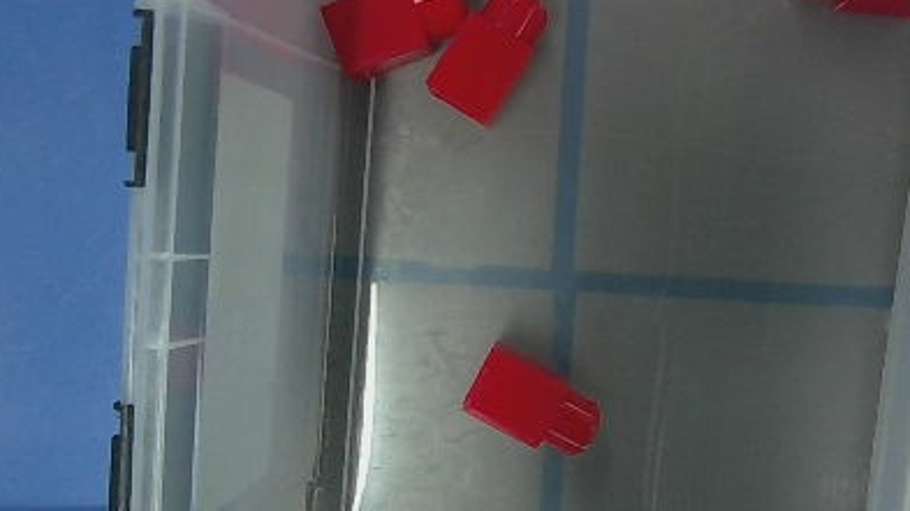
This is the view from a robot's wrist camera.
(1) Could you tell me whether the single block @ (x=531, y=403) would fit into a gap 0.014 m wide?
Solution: No
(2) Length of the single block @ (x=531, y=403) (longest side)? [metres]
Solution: 0.057 m
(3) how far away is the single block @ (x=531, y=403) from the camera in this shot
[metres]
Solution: 0.458 m
